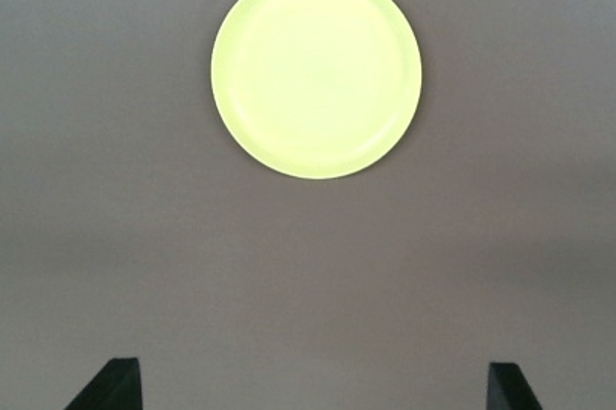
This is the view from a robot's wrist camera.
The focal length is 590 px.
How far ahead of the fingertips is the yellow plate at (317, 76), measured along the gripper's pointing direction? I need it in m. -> About 0.373 meters along the axis.
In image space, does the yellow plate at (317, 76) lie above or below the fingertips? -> In the photo, the yellow plate at (317, 76) is above the fingertips.
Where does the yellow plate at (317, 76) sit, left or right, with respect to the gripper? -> Confirmed: left.
